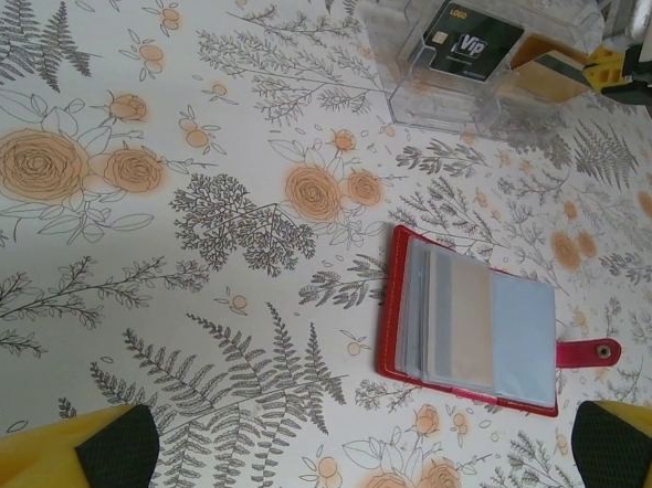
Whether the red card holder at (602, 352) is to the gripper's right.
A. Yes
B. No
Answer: A. Yes
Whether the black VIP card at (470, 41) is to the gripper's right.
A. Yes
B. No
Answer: A. Yes
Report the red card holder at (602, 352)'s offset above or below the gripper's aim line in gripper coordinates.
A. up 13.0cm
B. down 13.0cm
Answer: B. down 13.0cm
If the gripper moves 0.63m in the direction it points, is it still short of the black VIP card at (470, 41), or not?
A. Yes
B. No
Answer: B. No
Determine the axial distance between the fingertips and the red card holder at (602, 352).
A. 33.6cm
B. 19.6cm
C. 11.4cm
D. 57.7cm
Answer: B. 19.6cm
